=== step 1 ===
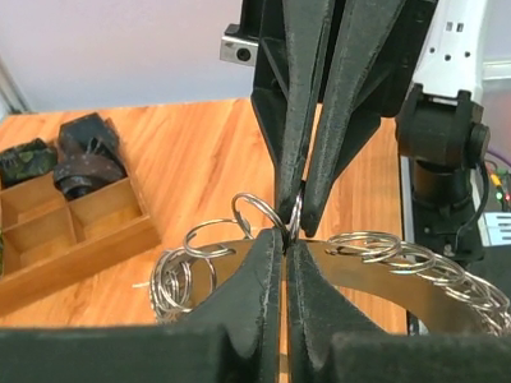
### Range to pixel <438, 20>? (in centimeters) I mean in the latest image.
46.6

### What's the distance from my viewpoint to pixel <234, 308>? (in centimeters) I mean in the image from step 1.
8.9

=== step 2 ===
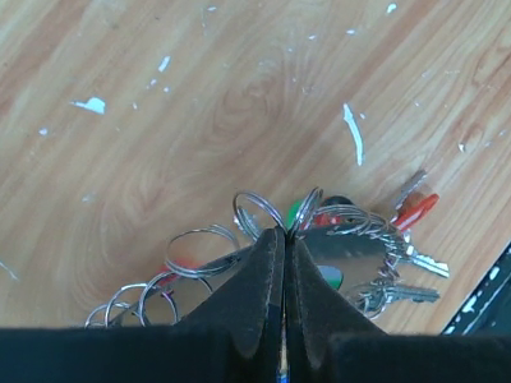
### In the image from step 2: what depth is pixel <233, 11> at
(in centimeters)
26.0

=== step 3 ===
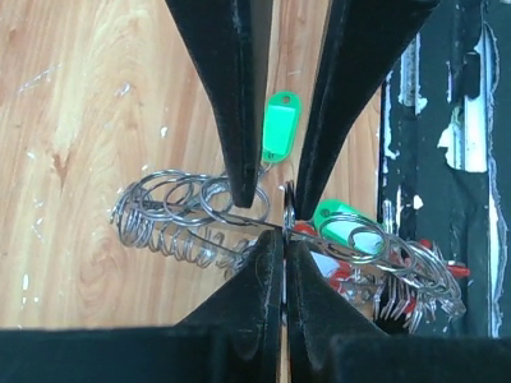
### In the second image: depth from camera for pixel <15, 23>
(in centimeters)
25.5

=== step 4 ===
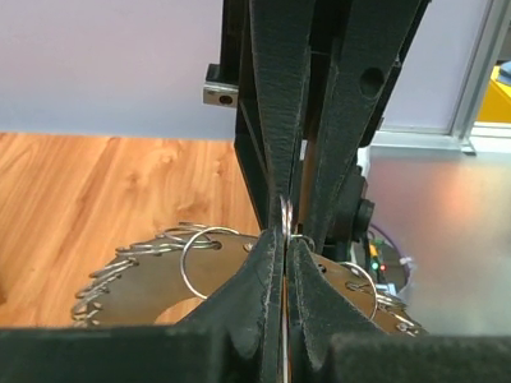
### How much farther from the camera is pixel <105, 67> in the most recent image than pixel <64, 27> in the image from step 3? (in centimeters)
40.9

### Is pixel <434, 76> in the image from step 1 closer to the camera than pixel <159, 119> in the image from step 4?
Yes.

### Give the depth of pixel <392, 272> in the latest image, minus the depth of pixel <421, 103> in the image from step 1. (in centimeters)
10.2

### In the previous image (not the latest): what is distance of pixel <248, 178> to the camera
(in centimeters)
12.5

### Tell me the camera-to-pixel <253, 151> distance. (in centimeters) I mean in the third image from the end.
26.5

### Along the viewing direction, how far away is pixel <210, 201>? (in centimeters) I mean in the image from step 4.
67.5

